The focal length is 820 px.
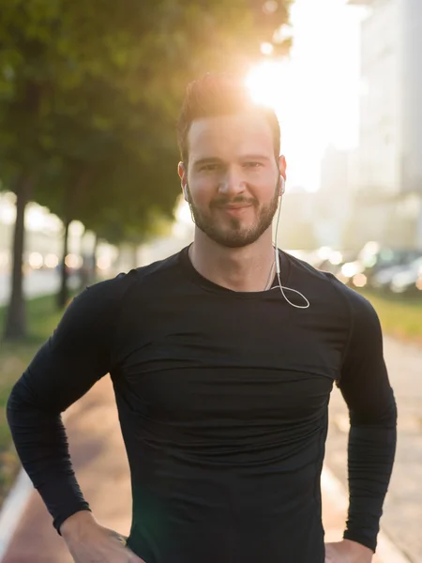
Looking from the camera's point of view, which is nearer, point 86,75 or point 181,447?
point 181,447

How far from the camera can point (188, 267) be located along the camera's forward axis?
213 cm

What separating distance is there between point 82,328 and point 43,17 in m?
8.10

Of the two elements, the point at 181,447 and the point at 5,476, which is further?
the point at 5,476

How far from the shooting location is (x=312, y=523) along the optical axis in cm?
209

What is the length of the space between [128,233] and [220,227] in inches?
1634

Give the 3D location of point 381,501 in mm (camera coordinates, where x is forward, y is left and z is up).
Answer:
(2361, -492, -636)

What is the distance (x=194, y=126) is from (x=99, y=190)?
2392cm

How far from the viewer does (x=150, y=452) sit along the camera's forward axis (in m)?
2.01

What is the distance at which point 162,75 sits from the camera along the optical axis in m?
10.9

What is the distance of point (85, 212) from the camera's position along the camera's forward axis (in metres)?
28.0

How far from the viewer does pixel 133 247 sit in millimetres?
63250

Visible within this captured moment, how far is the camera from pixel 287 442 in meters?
2.03

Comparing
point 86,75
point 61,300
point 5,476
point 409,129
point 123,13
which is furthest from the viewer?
point 409,129

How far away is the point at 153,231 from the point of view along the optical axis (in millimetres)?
38719

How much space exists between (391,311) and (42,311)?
10571 millimetres

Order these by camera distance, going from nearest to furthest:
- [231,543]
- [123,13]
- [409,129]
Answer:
[231,543] < [123,13] < [409,129]

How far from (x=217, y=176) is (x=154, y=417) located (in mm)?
618

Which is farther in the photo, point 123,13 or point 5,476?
point 123,13

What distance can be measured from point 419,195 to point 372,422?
201ft

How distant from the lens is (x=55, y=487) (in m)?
2.24

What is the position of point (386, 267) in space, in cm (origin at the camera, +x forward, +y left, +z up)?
(3466, -747, 58)

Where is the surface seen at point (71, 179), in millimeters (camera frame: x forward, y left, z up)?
(24422, 4168, 3045)
